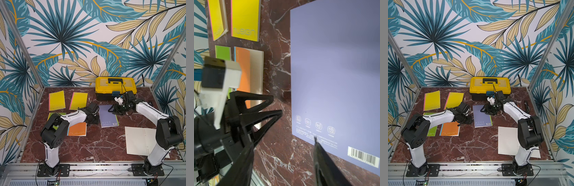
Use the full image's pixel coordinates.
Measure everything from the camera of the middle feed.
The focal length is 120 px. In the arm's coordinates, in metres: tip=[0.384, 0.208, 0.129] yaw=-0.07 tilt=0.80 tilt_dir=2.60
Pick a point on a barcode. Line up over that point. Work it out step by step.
Barcode: pixel (363, 156)
Going straight down, the gripper lands at: (333, 109)
Offset right in the image: about 0.042 m
Offset up in the image: about -0.054 m
Image right, in the arm's axes = (cos(yaw), sin(yaw)) = (cos(-0.07), sin(-0.07)) = (0.998, -0.070)
Image up, in the arm's axes = (-sin(yaw), cos(yaw)) = (0.070, 0.998)
Move = offset right * image right + offset up * image up = 0.042 * (0.998, -0.070) + (-0.054) * (0.070, 0.998) = (0.038, -0.057) m
Target = tip + move = (0.384, 0.208) + (0.038, -0.057) = (0.422, 0.151) m
Distance to move = sqrt(0.038^2 + (-0.057)^2) = 0.069 m
Lined up before moving (within 0.02 m)? 0.069 >= 0.02, so no
